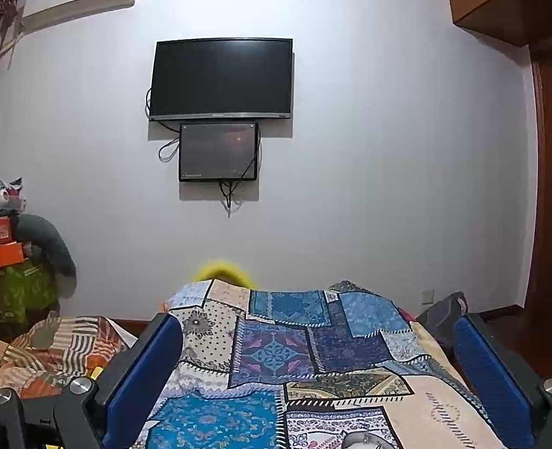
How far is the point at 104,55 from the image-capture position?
153.0cm

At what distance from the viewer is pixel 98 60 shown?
1532mm

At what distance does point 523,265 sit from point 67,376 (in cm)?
271.1

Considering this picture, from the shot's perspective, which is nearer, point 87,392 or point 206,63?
point 87,392

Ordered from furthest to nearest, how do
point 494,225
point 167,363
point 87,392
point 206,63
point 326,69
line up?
point 494,225 → point 326,69 → point 206,63 → point 167,363 → point 87,392

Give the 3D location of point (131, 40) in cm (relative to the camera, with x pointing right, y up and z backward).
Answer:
(-86.6, 103.9, -153.2)

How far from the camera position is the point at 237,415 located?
1.637 feet

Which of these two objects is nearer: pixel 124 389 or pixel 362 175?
pixel 124 389

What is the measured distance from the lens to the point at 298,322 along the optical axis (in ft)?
3.21

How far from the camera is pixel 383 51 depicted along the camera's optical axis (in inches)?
64.45

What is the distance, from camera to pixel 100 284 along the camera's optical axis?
1.69 m

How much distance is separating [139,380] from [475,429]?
555 mm

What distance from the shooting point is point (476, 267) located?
186.4cm

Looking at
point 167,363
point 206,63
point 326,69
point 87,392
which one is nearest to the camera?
point 87,392

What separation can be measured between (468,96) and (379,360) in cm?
177.1

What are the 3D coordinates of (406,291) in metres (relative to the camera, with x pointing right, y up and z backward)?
(0.783, -0.413, -1.845)

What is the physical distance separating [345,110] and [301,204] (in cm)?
56.4

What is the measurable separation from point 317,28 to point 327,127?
598 millimetres

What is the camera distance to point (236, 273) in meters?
1.74

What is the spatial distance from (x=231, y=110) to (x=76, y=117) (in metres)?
0.94

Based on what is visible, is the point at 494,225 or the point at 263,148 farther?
the point at 494,225

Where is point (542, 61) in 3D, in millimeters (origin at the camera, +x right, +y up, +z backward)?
(1806, 1157, -1492)

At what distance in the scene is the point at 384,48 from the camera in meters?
1.64
